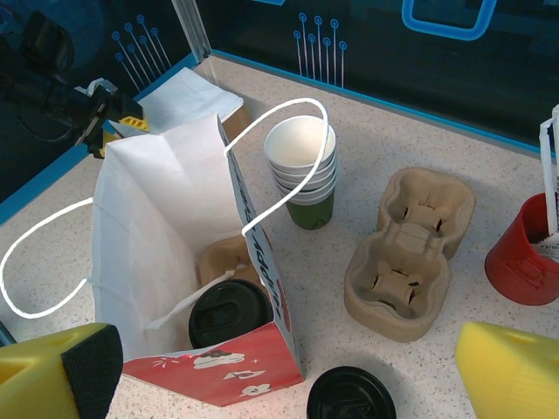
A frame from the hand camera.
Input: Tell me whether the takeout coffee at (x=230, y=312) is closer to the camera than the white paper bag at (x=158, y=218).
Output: Yes
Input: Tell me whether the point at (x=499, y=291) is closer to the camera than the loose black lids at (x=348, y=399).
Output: No
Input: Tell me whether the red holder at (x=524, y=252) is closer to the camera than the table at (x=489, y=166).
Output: Yes
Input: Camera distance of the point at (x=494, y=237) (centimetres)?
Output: 48.9 cm
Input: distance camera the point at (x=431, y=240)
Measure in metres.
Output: 0.400 m
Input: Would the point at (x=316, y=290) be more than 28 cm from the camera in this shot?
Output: Yes
